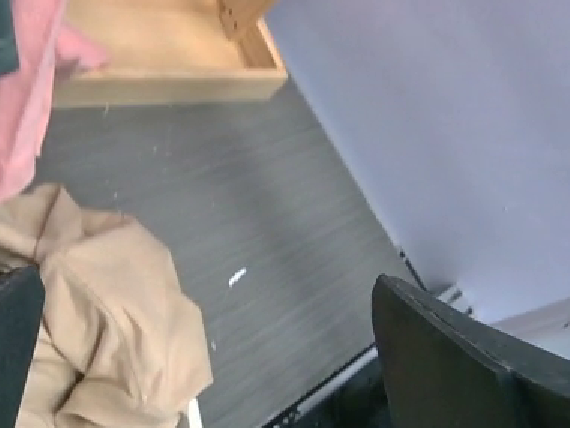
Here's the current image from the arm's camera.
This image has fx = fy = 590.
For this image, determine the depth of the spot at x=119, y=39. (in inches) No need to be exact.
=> 28in
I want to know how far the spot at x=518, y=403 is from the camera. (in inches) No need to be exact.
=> 3in
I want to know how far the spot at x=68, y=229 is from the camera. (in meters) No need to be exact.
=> 0.44m
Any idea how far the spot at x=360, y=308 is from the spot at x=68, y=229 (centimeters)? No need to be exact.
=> 44cm
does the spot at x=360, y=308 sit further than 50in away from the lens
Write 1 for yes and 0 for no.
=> 0
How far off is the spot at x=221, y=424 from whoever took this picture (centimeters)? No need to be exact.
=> 59cm
